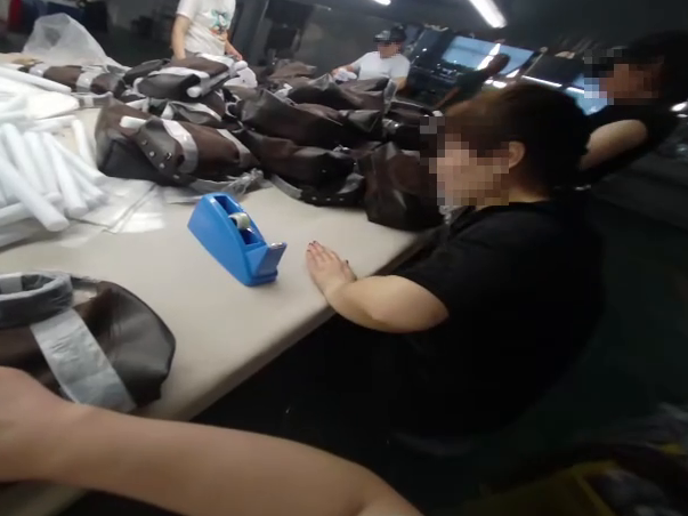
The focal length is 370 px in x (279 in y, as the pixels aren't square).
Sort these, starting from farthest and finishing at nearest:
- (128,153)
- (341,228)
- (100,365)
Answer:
(341,228) > (128,153) > (100,365)

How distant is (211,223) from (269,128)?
1.692ft

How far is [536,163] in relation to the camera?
64.4 centimetres

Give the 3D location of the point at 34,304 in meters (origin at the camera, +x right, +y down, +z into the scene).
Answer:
(-0.299, 0.065, 0.305)

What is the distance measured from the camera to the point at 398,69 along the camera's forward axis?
2.828m

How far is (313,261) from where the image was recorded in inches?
27.46

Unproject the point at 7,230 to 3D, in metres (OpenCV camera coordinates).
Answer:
(-0.463, -0.045, 0.409)

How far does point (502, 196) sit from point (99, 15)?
873.6 centimetres

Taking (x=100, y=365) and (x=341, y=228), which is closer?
(x=100, y=365)

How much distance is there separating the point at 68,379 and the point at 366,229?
30.60 inches

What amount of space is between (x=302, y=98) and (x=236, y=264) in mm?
1222

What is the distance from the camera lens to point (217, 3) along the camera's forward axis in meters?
1.789

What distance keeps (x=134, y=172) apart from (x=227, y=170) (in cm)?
22.9

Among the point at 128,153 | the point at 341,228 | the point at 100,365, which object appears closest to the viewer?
the point at 100,365

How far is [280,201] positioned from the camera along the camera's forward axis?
904 mm

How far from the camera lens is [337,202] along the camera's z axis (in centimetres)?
99.5

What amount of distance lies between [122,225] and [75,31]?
4.684 feet

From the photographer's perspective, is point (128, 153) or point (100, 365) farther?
point (128, 153)

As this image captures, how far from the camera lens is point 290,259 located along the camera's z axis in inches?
28.41

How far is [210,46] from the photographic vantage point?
1.951 m

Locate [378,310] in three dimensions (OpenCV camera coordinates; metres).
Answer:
(0.032, 0.073, 0.437)

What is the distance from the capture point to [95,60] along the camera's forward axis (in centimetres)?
121.7
